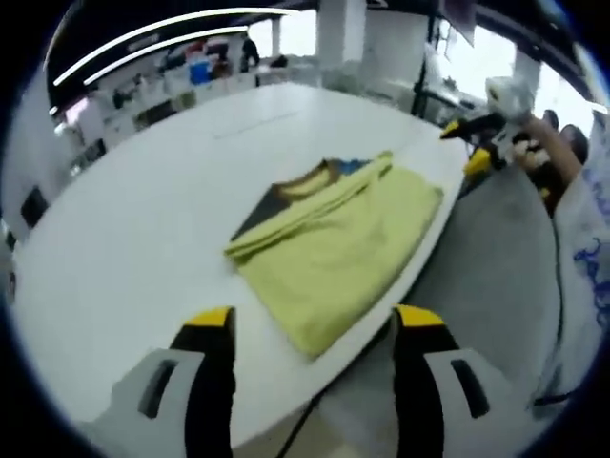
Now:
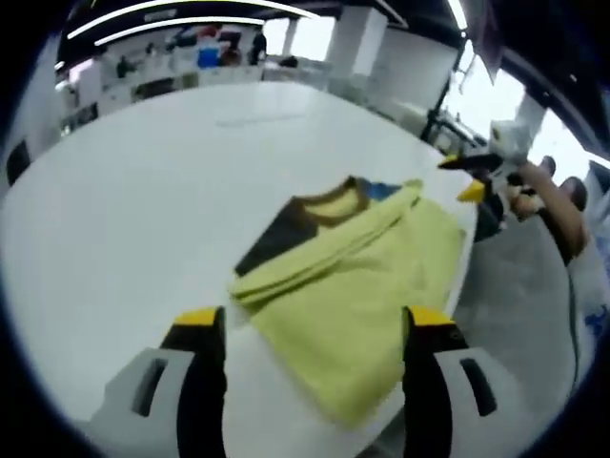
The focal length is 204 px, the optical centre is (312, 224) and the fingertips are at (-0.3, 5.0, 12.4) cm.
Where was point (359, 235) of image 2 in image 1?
[324, 203]
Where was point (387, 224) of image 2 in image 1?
[353, 192]
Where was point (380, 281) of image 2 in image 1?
[344, 237]
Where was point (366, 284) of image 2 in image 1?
[330, 240]
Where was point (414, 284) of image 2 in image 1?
[379, 238]
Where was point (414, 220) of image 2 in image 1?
[381, 186]
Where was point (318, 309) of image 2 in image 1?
[286, 259]
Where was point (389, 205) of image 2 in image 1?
[357, 177]
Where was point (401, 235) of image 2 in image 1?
[367, 199]
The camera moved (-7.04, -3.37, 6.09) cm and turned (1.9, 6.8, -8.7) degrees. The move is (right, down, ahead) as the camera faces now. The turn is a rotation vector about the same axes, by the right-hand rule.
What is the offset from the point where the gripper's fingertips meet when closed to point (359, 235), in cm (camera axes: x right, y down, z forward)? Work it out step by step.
Match in image 1: (324, 203)
Lens distortion: small
With the camera's turn undone = (324, 203) rotated by (-1.9, -6.8, 8.7) degrees = (302, 210)
Shift in x = 302 − 359 = -57 px
Pixels from centre = 302 − 312 = -10 px
Depth = (focal length × move right − pixels from centre × move ahead) ÷ shift = (204 × (-7.04) − (-10) × 6.09) ÷ (-57) = (-1436.16 − (-60.9)) ÷ (-57) = -1375.26 ÷ (-57) = 24.1 cm
Right of the camera ≈ 5.8 cm
Down from the camera ≈ 1.3 cm
Offset = (right, down, depth) − fingertips = (5.8, 1.3, 24.1) − (-0.3, 5.0, 12.4) = (6.1, -3.7, 11.7) cm
Would the fingertips close on that exact spot? no
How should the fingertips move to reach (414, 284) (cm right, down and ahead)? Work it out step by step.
Match in image 1: (379, 238)
Lens distortion: too large to triangulate
Depth ≈ 20.9 cm
Right of the camera ≈ 11.9 cm
Down from the camera ≈ 7.0 cm
Offset = (right, down, depth) − fingertips = (11.9, 7.0, 20.9) − (-0.3, 5.0, 12.4) = (12.2, 2.0, 8.5) cm
Would the fingertips close on that exact spot? no
